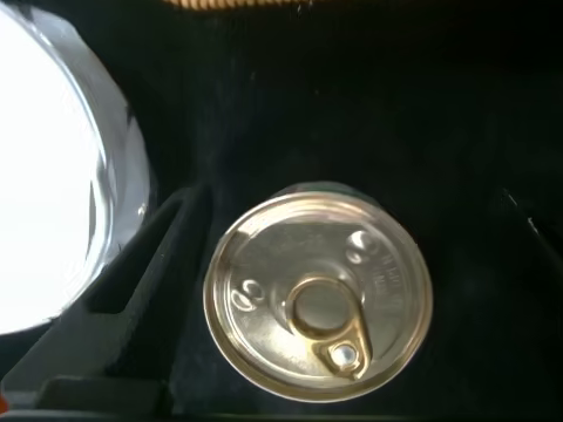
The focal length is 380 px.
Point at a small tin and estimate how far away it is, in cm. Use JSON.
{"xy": [319, 297], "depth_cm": 11.1}
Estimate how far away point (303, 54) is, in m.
0.12
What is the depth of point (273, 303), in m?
0.11
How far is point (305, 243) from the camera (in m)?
0.11
